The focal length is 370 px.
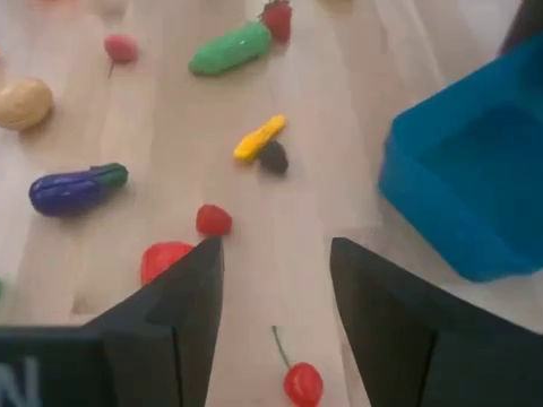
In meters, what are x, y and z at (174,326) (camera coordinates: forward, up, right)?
(0.060, -0.021, -0.016)

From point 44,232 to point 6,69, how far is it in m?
0.22

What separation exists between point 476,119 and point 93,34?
1.349ft

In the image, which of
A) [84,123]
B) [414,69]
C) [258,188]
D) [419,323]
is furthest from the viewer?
[414,69]

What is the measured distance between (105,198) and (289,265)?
0.537 feet

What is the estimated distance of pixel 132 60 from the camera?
38.3 cm

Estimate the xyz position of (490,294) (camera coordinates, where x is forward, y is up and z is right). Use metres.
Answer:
(0.277, -0.066, 0.157)

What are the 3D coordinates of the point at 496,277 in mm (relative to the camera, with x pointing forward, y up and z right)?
(260, -50, 151)

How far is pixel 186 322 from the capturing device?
6.7 centimetres

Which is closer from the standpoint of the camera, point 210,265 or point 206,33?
point 210,265

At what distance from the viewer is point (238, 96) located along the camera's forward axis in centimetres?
36.2

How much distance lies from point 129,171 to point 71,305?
0.397 ft

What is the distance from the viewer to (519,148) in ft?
1.12

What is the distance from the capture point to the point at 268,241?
29.1cm

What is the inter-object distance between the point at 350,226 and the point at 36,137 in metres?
0.30

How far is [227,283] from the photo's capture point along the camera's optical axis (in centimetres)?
27.4

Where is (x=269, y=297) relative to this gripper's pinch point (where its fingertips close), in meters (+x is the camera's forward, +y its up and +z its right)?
(0.160, -0.050, -0.003)

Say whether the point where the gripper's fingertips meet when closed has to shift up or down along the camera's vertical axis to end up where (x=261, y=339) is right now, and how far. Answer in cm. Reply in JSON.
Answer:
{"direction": "down", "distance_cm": 7.6}

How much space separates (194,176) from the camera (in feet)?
1.04

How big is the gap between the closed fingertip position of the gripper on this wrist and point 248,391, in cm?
16.8

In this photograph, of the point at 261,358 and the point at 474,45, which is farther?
the point at 474,45

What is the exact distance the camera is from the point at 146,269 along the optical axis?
242mm

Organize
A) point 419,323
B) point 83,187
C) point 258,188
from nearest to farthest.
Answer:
point 419,323, point 83,187, point 258,188

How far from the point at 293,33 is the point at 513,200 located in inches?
10.62

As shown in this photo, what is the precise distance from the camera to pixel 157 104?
355 mm

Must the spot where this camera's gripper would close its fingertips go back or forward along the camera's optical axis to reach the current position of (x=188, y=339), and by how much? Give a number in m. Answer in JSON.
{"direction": "back", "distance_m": 0.040}

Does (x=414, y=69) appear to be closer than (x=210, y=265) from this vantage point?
No
